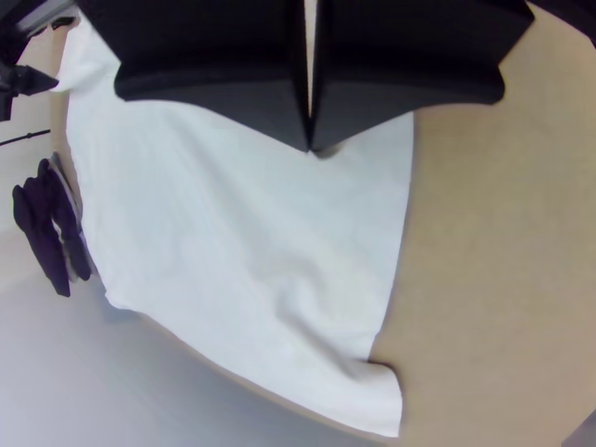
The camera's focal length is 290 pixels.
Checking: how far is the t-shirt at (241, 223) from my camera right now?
25.3 centimetres.
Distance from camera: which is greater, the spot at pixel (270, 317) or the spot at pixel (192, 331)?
The spot at pixel (192, 331).
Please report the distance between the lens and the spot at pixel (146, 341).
58.7 centimetres.
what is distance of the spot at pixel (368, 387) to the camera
23.0 centimetres.
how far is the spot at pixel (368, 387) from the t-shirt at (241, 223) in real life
19.5 centimetres.
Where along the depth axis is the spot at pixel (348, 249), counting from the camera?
20.6 centimetres.
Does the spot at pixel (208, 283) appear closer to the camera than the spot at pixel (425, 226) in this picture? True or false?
False.
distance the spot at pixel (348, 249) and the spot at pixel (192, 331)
30.0 centimetres.
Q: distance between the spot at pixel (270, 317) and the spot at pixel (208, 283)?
8.9 centimetres.
